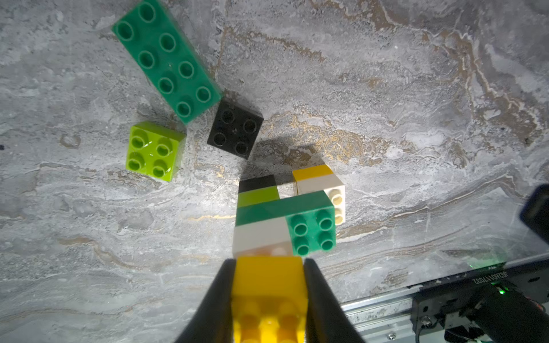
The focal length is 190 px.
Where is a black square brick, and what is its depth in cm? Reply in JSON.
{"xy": [235, 128], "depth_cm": 13.7}
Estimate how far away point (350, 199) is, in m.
0.19
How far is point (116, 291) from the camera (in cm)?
20.3
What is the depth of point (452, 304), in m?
0.25
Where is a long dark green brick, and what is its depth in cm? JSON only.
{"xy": [166, 59], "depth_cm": 11.8}
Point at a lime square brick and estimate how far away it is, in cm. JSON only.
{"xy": [155, 151], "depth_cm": 13.5}
